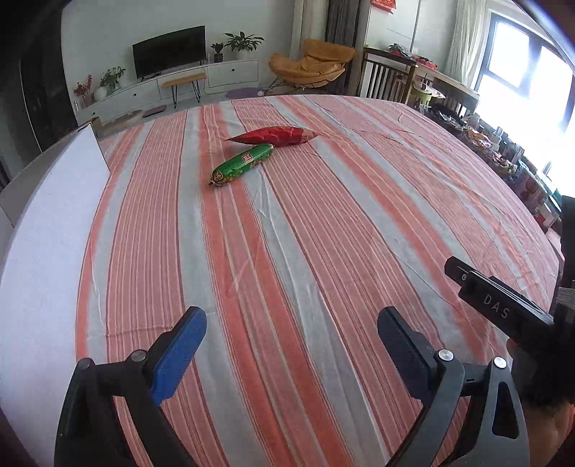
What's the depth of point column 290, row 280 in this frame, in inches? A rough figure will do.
7 inches

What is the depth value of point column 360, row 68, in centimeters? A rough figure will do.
170 centimeters

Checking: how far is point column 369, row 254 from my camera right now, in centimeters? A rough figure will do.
20 centimeters

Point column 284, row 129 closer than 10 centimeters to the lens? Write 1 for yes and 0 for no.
0

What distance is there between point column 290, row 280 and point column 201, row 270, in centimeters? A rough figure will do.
8 centimeters

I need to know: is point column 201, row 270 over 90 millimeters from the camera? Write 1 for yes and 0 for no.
1

